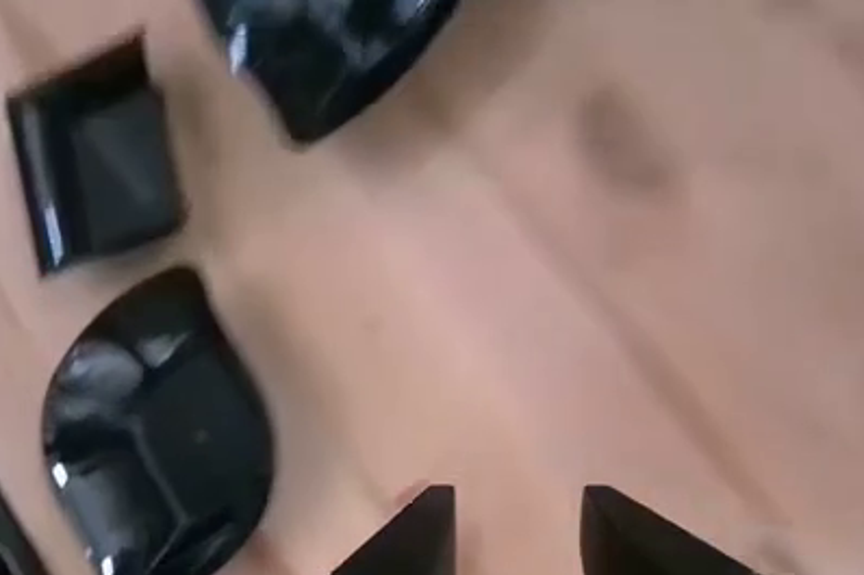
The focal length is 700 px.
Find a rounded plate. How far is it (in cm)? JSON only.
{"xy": [159, 469], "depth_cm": 20.6}
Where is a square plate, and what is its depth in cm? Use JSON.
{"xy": [96, 176], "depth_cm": 23.2}
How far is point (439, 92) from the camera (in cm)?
19.3
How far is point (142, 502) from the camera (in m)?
0.208
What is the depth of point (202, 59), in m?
0.222
